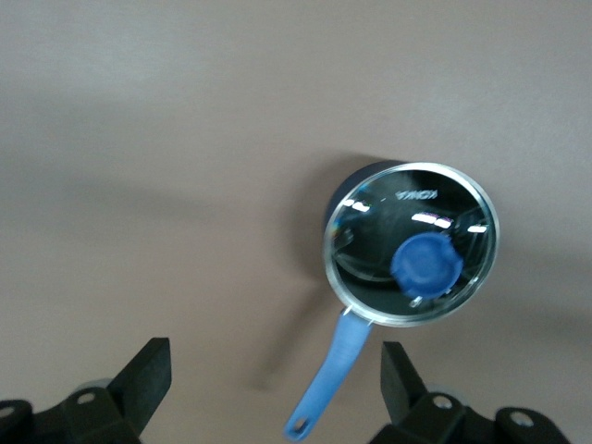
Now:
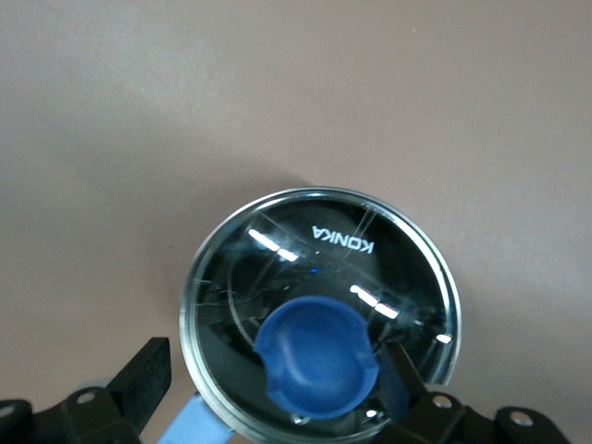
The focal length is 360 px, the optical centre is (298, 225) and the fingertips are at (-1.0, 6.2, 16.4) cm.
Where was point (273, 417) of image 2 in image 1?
[394, 308]
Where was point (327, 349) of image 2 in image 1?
[430, 260]
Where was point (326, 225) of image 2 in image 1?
[404, 189]
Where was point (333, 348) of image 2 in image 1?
[433, 258]
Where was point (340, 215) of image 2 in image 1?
[411, 180]
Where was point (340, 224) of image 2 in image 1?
[412, 185]
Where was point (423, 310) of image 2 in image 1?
[472, 219]
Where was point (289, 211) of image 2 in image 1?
[379, 186]
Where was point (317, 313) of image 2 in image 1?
[419, 243]
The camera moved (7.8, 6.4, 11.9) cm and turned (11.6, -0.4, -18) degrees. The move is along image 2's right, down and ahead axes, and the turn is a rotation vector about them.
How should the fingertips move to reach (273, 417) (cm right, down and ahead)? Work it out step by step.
Same point in image 1: (394, 308)
Lens distortion: small
Corrected for the turn = (394, 308) rotated by (-11.6, 0.4, 18) degrees = (360, 418)
Parallax in x = 360 - 273 = 87 px
Pixels from centre = 360 - 298 = 62 px
Depth = (focal length * move right - pixels from centre * move ahead) / parallax = (360 * 7.8 - 62 * 11.9) / 87 = (2808 - 737.8) / 87 = 2070.2 / 87 = 23.8 cm
Right of the camera = (x - centre x) * depth / focal length = (273 - 298) * 23.8 / 360 = -1.7 cm
Down from the camera = (y - centre y) * depth / focal length = (417 - 225) * 23.8 / 360 = 12.7 cm
Offset = (right, down, depth) - fingertips = (-1.7, 12.7, 23.8) - (-1.0, 6.2, 16.4) = (-0.7, 6.5, 7.4) cm
Would the fingertips close on that exact spot? no
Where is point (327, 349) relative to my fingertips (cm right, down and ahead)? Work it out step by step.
Same point in image 1: (430, 260)
Lens distortion: small
Corrected for the turn = (430, 260) rotated by (-11.6, 0.4, 18) degrees = (410, 378)
Parallax in x = 410 - 327 = 83 px
Pixels from centre = 410 - 298 = 112 px
Depth = (focal length * move right - pixels from centre * move ahead) / parallax = (360 * 7.8 - 112 * 11.9) / 83 = (2808 - 1332.8) / 83 = 1475.2 / 83 = 17.8 cm
Right of the camera = (x - centre x) * depth / focal length = (327 - 298) * 17.8 / 360 = 1.4 cm
Down from the camera = (y - centre y) * depth / focal length = (349 - 225) * 17.8 / 360 = 6.1 cm
Offset = (right, down, depth) - fingertips = (1.4, 6.1, 17.8) - (-1.0, 6.2, 16.4) = (2.4, -0.1, 1.4) cm
Would the fingertips close on that exact spot? maybe
